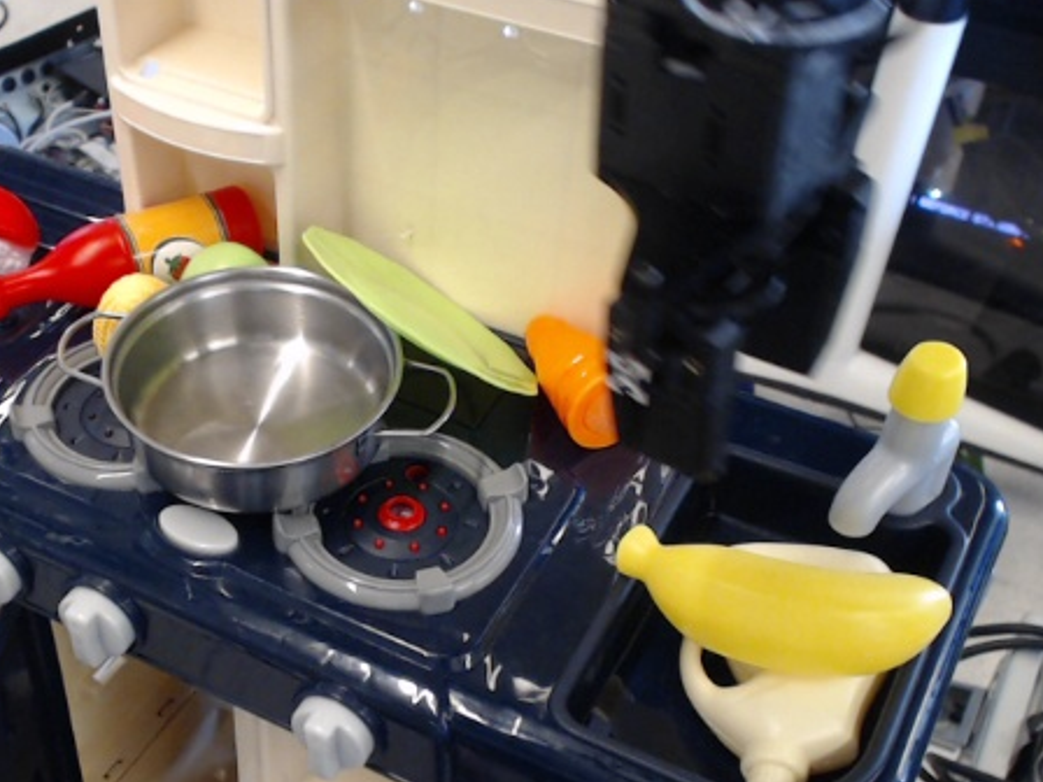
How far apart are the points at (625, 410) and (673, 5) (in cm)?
9.6
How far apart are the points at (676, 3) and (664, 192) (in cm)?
4.2
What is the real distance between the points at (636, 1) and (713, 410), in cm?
9.2
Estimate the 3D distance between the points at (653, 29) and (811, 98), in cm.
3.6
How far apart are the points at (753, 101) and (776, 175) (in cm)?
1.7
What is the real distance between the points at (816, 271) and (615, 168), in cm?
6.9
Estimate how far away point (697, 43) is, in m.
0.296
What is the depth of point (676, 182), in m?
0.320
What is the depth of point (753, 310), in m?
0.381
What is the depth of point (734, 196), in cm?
31.2
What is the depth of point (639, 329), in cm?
30.7
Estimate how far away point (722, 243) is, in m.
0.305
